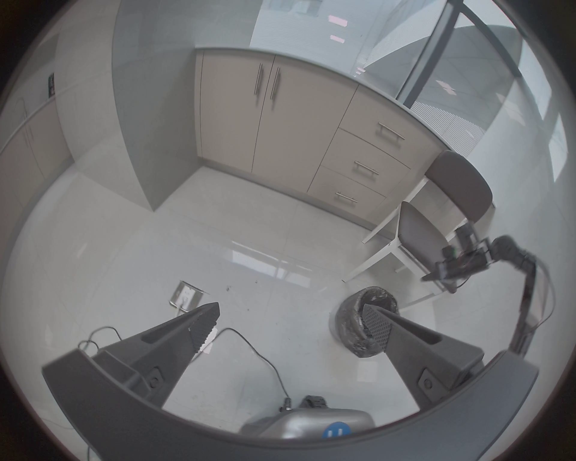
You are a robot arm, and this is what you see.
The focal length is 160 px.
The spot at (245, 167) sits 92.7 cm from the camera.
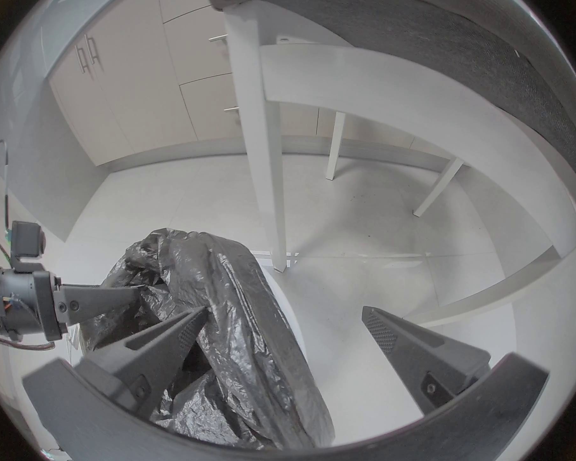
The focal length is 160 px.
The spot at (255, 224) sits 46.0 cm from the camera.
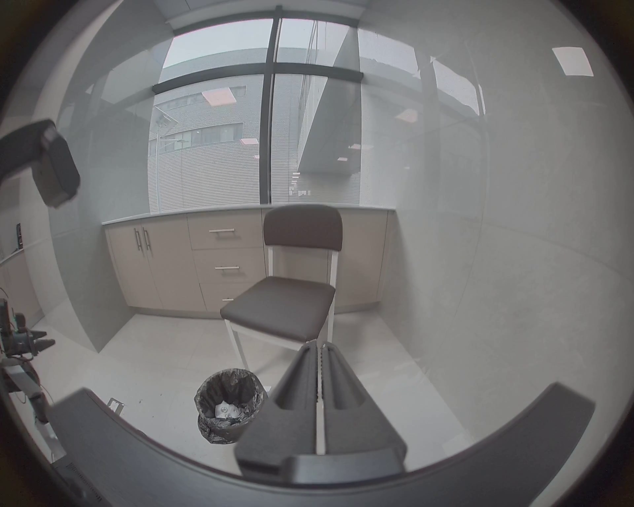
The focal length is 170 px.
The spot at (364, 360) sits 84.4 cm from the camera.
